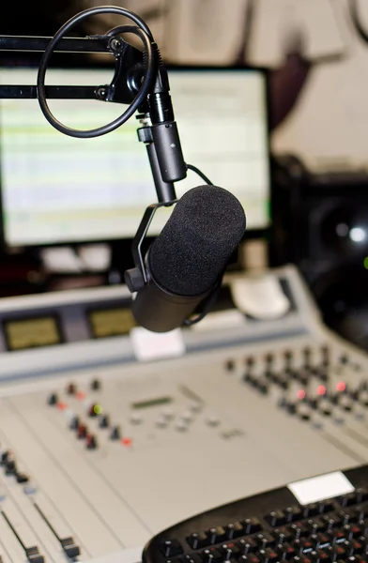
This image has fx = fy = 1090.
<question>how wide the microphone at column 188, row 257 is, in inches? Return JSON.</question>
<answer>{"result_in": 3.1}</answer>
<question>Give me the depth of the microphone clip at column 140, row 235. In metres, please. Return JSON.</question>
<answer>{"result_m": 1.194}</answer>
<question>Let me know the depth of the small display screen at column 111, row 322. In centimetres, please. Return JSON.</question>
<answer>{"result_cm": 175.8}</answer>
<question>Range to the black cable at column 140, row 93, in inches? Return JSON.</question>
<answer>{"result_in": 42.8}</answer>
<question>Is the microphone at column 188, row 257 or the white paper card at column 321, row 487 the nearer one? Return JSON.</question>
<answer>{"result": "microphone"}</answer>
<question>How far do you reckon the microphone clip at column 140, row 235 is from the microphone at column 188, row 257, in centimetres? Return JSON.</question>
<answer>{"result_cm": 9.4}</answer>
